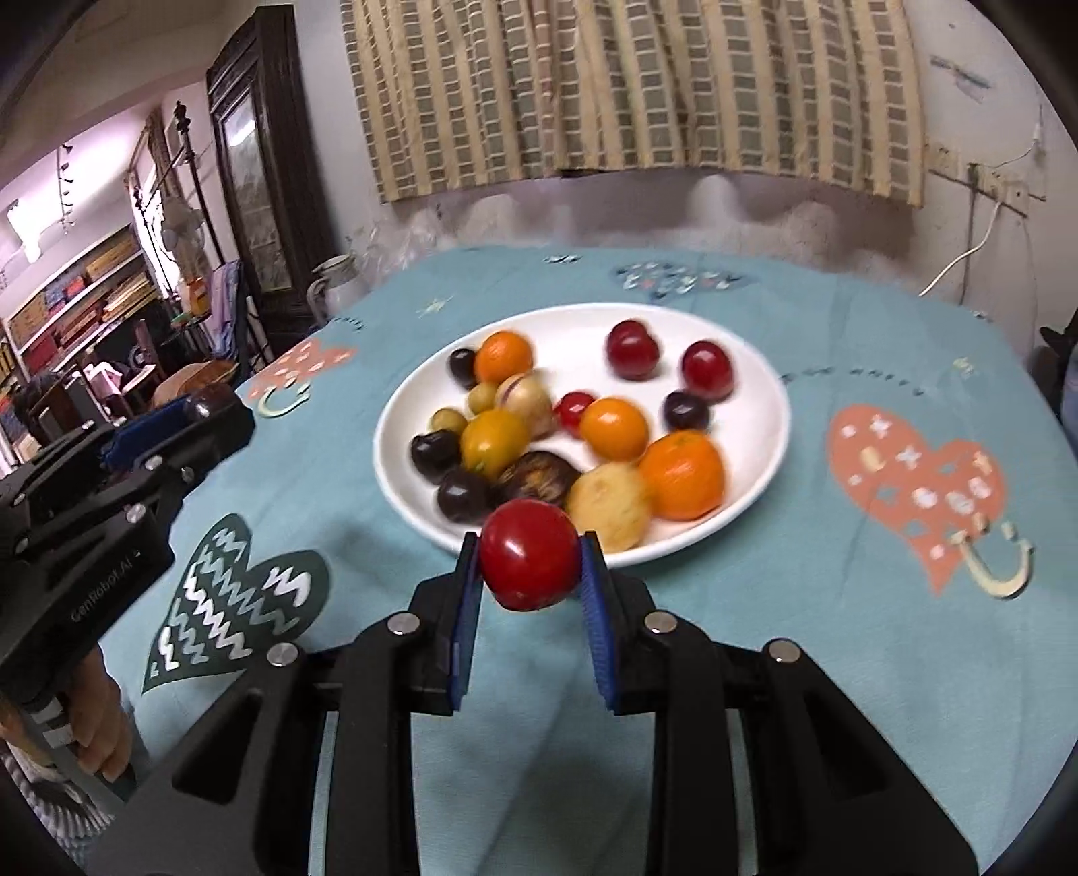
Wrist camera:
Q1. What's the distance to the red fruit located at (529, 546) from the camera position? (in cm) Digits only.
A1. 10.7

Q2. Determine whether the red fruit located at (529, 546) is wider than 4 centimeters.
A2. no

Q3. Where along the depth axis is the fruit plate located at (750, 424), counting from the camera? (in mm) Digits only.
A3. 228

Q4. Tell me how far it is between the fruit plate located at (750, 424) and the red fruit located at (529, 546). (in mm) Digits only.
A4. 184

